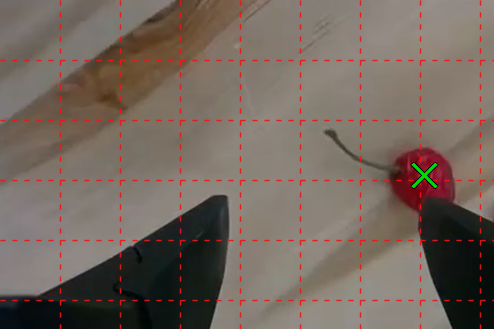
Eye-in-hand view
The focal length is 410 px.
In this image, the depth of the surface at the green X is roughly 0.136 m.
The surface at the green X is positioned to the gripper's right.
